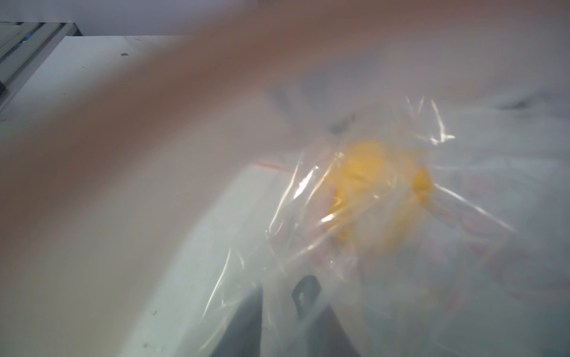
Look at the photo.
Measured from the camera, point 136,322 is 108 mm away.
Measured from the camera, point 231,55 is 333 mm away.
Measured from the camera, point 151,123 is 208 mm away.
